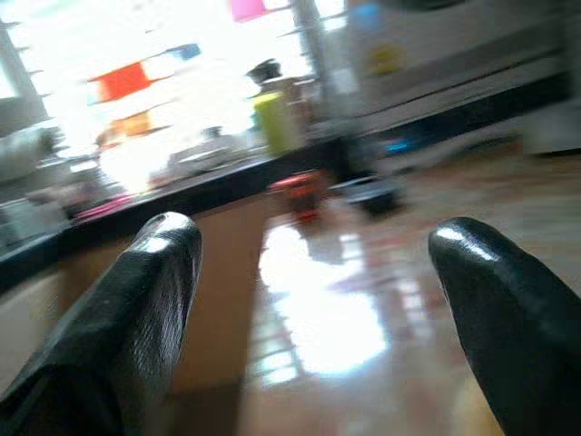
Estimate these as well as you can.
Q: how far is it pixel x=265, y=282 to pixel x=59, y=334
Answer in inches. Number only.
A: 14.6
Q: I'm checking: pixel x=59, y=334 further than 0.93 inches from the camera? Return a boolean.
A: True
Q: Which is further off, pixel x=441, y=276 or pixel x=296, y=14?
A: pixel x=296, y=14
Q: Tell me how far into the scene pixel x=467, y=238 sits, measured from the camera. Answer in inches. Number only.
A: 3.5
